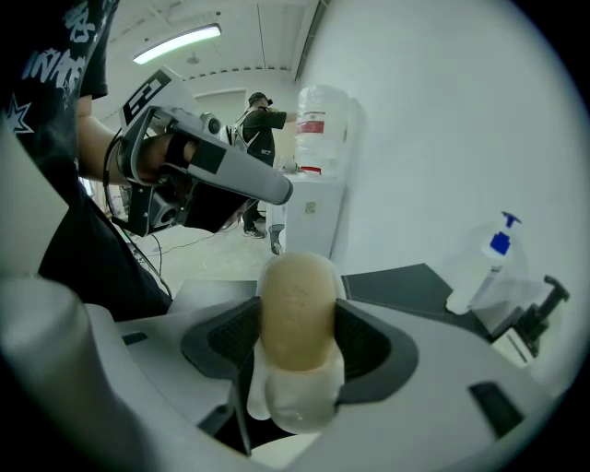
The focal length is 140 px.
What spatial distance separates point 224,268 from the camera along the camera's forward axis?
4.155ft

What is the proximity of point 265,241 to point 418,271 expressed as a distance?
1612 mm

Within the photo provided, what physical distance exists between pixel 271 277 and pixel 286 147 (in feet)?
9.102

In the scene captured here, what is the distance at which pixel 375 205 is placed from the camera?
448mm

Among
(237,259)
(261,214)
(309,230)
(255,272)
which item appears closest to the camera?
(309,230)

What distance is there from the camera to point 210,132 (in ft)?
0.397

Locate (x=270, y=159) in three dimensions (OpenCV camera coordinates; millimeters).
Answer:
(-292, -882, 1518)

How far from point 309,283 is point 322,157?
0.672 meters

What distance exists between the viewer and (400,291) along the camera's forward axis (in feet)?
0.615

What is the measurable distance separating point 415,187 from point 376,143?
0.788 ft

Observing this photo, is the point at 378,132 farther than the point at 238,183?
Yes

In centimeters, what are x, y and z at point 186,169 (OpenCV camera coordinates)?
(-7.8, -4.6, 8.0)

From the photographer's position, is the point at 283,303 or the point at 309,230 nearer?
the point at 283,303

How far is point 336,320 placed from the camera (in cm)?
8.5

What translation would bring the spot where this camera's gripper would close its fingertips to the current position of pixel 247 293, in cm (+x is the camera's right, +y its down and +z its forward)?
(-5.8, 3.0, 7.0)

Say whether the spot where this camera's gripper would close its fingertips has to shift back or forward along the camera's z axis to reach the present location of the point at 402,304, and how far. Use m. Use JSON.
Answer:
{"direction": "forward", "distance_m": 0.060}

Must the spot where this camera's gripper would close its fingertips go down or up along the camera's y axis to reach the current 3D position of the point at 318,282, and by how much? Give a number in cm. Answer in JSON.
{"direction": "up", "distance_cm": 1.9}

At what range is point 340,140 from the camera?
591 millimetres

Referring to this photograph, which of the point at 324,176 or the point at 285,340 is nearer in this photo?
the point at 285,340

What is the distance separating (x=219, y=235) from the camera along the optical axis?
1793mm

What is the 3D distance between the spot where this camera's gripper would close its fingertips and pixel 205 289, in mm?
145

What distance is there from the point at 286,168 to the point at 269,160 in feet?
1.057

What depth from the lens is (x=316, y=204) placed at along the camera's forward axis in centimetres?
68.4

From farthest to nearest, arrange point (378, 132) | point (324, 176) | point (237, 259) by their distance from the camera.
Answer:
point (237, 259) > point (324, 176) > point (378, 132)

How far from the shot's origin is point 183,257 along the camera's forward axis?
1.347 meters

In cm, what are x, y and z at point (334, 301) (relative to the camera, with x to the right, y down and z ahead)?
(2.8, 4.9, 9.1)

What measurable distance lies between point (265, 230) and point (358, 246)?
153.4 cm
